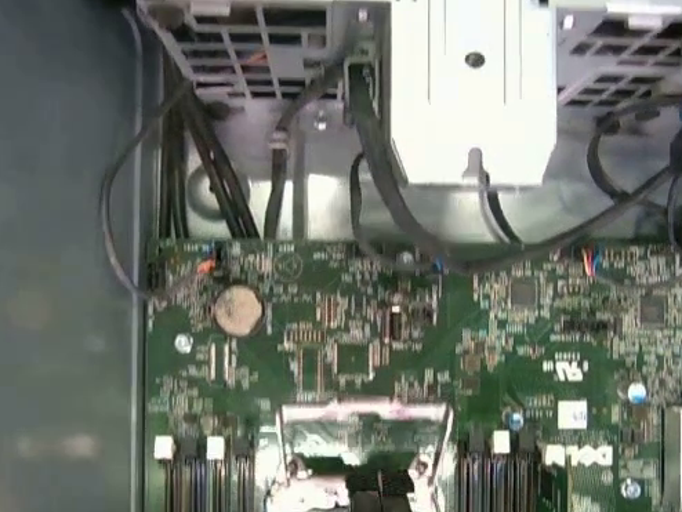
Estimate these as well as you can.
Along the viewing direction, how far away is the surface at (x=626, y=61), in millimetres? 201 millimetres
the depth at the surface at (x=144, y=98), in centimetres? 23.5 centimetres
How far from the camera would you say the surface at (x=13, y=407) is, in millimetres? 142 millimetres
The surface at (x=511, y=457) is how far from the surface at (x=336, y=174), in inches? 5.8 inches
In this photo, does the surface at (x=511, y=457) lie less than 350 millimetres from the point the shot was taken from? yes
